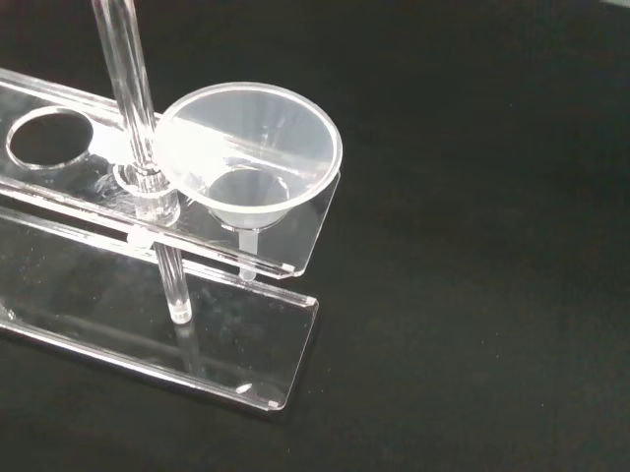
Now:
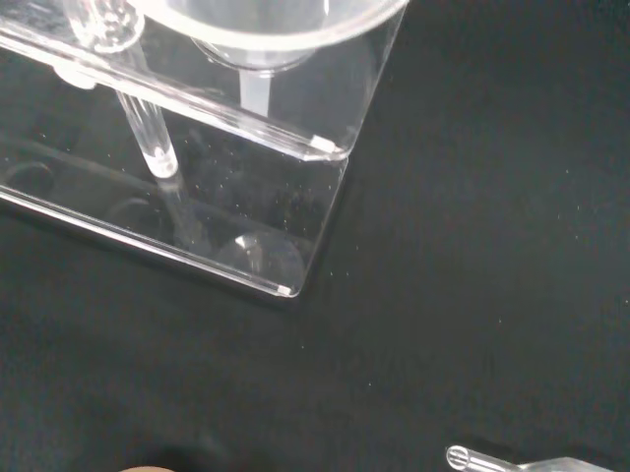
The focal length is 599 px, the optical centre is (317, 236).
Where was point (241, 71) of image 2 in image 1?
[240, 232]
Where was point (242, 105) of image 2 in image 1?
[240, 249]
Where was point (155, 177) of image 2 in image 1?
[174, 324]
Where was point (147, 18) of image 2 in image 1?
[186, 205]
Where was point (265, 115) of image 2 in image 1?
[254, 253]
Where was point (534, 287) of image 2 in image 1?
[468, 397]
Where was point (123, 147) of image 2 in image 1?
[151, 303]
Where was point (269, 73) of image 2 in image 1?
[256, 230]
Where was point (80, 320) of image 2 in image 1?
[113, 435]
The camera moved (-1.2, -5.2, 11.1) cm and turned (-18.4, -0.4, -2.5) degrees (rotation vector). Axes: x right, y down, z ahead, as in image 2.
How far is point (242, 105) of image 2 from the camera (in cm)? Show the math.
In image 1: (240, 249)
Lens distortion: small
Without the rotation = (240, 249) rotated by (18.4, 0.4, 2.5) degrees = (245, 48)
Parallax in y = 48 − 105 = -57 px
Pixels from centre = 48 − 236 = -188 px
Depth = (focal length × move down − pixels from centre × move ahead) / parallax = (599 × (-5.2) − (-188) × 11.1) / (-57) = (-3114.8 − (-2086.8)) / (-57) = -1028 / (-57) = 18.0 cm
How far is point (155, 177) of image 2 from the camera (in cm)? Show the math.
In image 1: (174, 324)
Lens distortion: small
Without the rotation = (174, 324) rotated by (18.4, 0.4, 2.5) degrees = (178, 124)
Parallax in y = 124 − 177 = -53 px
Pixels from centre = 124 − 236 = -112 px
Depth = (focal length × move down − pixels from centre × move ahead) / parallax = (599 × (-5.2) − (-112) × 11.1) / (-53) = (-3114.8 − (-1243.2)) / (-53) = -1871.6 / (-53) = 35.3 cm
